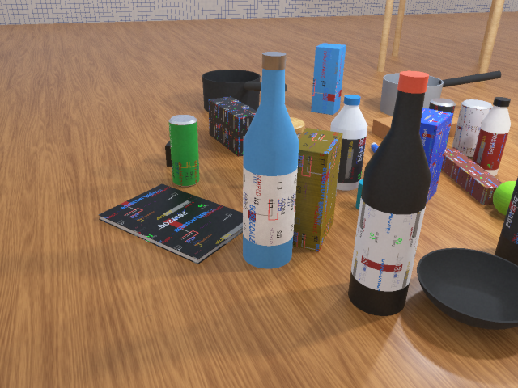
Give the 3D distance separating the bottle near <269, 173> and point <140, 159>. (Unit: centimeters) Roughly 50.9 cm
Is point <23, 295> out past 30 cm from the camera? Yes
Which object has the greater depth, point <140, 159> or point <371, 283>? Point <140, 159>
Along the viewing direction, how far away is point <356, 280>? (Unit: centimeters) Roughly 60.3 cm
Which of point <67, 197> and the bottle near <269, 173> is the camera farther from? Point <67, 197>
